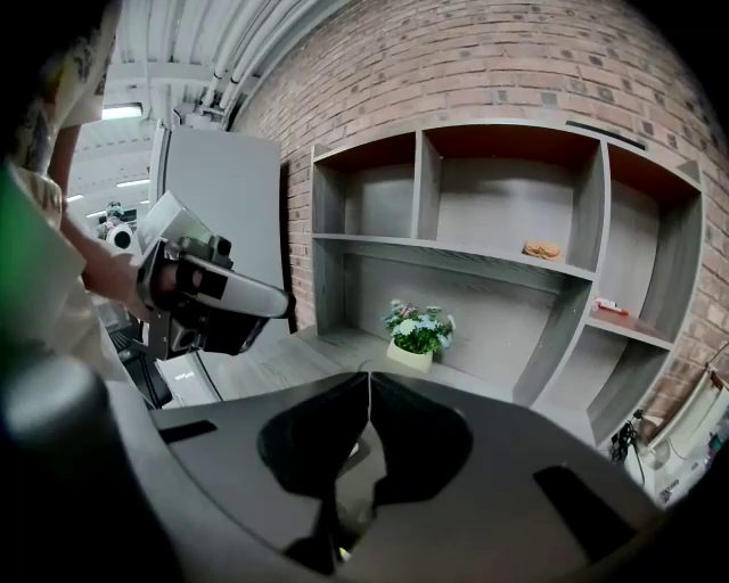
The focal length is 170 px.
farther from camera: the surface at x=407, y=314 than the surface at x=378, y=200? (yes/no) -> no
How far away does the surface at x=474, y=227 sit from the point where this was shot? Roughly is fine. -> 13 inches
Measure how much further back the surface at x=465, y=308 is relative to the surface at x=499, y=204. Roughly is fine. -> 4 inches
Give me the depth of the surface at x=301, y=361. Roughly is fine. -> 18 inches
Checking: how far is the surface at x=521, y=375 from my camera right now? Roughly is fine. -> 13 inches
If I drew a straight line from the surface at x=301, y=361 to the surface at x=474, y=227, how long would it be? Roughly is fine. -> 22 inches
